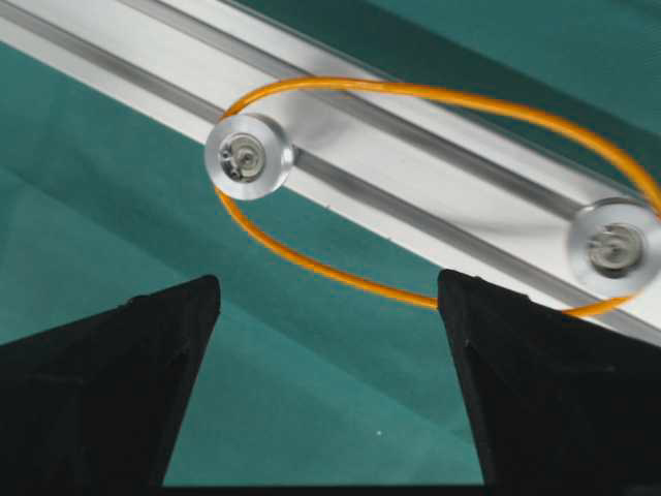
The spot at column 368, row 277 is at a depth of 0.303 m.
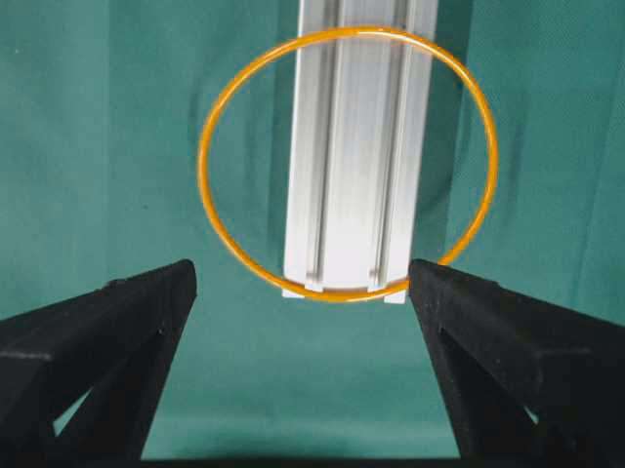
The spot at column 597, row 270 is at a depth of 0.352 m.
